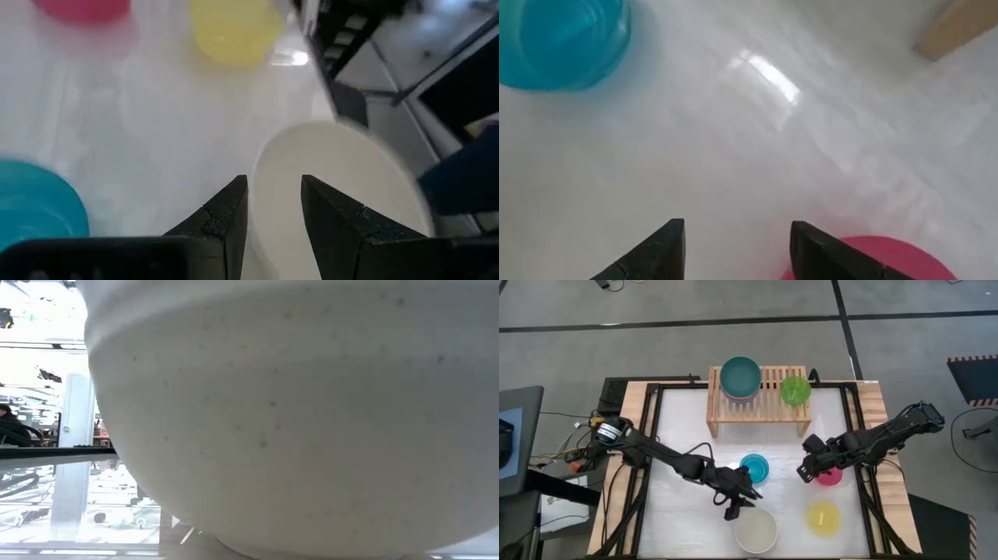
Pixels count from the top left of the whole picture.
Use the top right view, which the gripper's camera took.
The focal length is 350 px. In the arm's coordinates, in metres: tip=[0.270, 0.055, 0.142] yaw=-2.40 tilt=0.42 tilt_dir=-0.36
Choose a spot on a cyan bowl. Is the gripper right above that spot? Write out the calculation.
Cyan bowl: at (541, 26)
Where the gripper would land: (761, 203)
Error right in the image ≈ -0.165 m
Error up in the image ≈ 0.134 m
Image right, in the arm's axes = (cos(yaw), sin(yaw)) = (cos(-2.40), sin(-2.40)) = (-0.737, -0.675)
Image up, in the arm's axes = (-sin(yaw), cos(yaw)) = (0.675, -0.737)
Move = error right × image right + error up × image up = -0.165 × (-0.737, -0.675) + 0.134 × (0.675, -0.737) = (0.212, 0.013) m
Goal = tip + move = (0.270, 0.055) + (0.212, 0.013) = (0.482, 0.068) m
Length of the move = √(0.212² + 0.013²) = 0.212 m
Lined up (within 0.02 m)? 0.212 ≥ 0.02, so no
